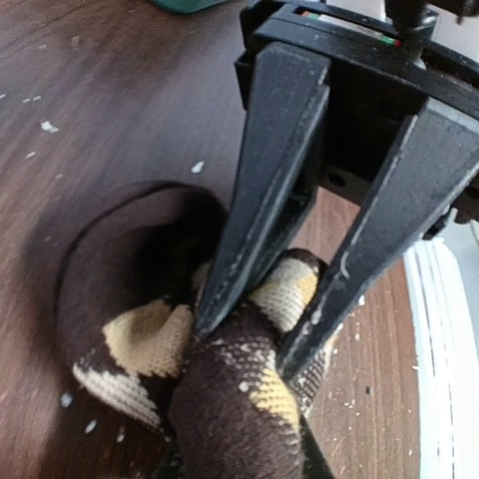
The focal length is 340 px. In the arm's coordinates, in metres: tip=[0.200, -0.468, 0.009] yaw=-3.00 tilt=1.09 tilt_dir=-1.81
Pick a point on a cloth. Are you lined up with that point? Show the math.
Cloth: at (214, 396)
Going straight down, the gripper lands at: (220, 421)
Gap right in the picture ≈ -0.026 m
Gap up in the picture ≈ 0.005 m
Picture right, in the arm's axes = (cos(yaw), sin(yaw)) = (cos(-3.00), sin(-3.00)) = (-0.990, -0.141)
Picture up, in the arm's axes = (-sin(yaw), cos(yaw)) = (0.141, -0.990)
Move = gap right * picture right + gap up * picture up = -0.026 * (-0.990, -0.141) + 0.005 * (0.141, -0.990) = (0.026, -0.001) m
Target = tip + move = (0.200, -0.468) + (0.026, -0.001) = (0.226, -0.469) m
Distance to move = sqrt(0.026^2 + (-0.001)^2) = 0.026 m
Lined up (within 0.02 m)? 0.026 >= 0.02, so no
